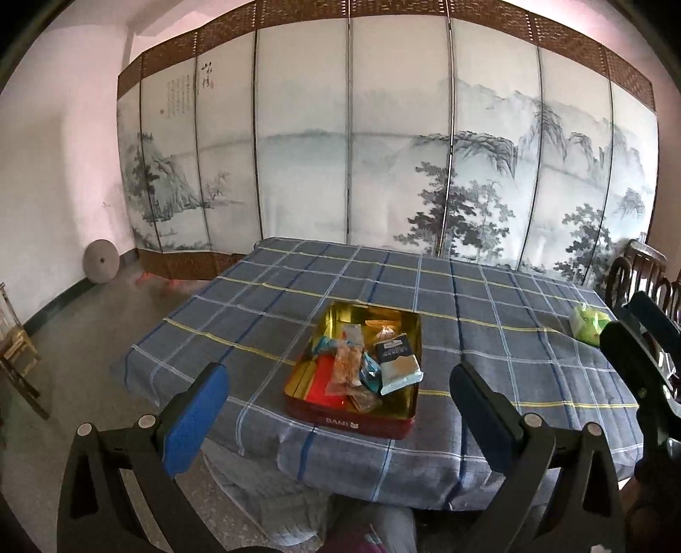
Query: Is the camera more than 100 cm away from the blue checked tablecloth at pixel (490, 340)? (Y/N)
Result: N
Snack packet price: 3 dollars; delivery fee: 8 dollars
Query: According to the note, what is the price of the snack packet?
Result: 3 dollars
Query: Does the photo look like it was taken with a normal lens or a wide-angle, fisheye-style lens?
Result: A wide-angle, fisheye-style lens
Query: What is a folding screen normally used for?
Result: Dividing a room or giving privacy
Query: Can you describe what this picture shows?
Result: A gripper's black jaws reach toward a table with a checked cloth and an open tin of wrapped packets, with a painted folding screen behind it.
